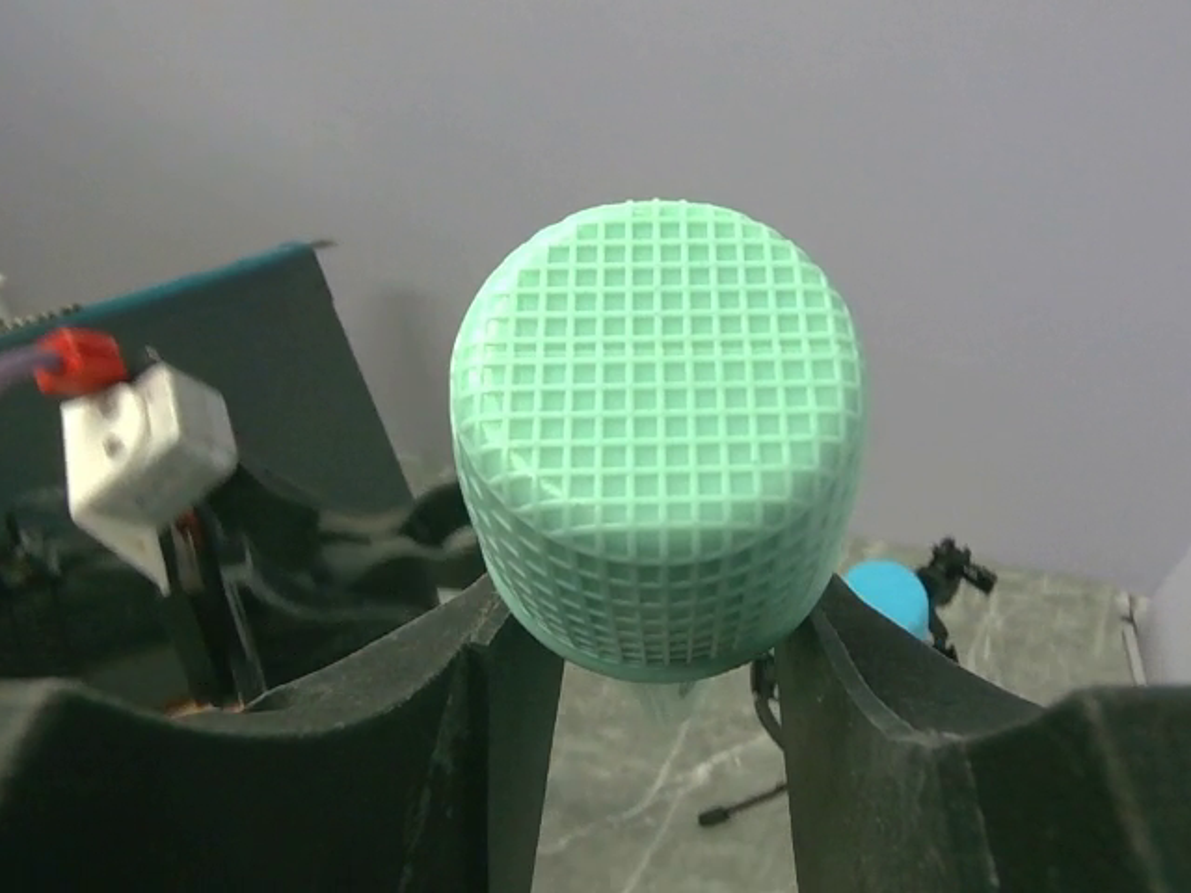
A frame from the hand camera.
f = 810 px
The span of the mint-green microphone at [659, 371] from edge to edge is 38 millimeters.
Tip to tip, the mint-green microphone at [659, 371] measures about 54 millimeters.
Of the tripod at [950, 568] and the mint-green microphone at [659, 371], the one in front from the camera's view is the mint-green microphone.
